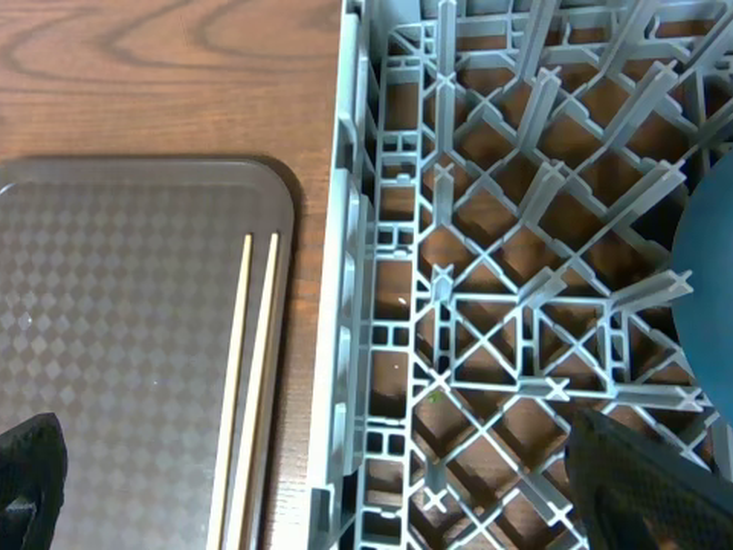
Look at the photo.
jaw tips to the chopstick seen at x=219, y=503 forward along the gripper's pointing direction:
16.6cm
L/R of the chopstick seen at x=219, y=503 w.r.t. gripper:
left
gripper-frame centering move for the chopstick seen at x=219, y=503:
7.0cm to the left, then 20.9cm down
